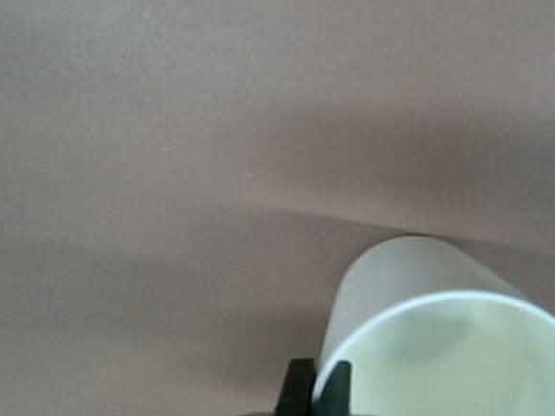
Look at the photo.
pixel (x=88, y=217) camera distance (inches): 8.6
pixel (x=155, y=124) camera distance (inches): 8.2
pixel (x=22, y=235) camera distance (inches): 8.8
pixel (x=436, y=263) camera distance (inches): 6.5
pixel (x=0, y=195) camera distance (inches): 8.7
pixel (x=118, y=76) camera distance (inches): 8.1
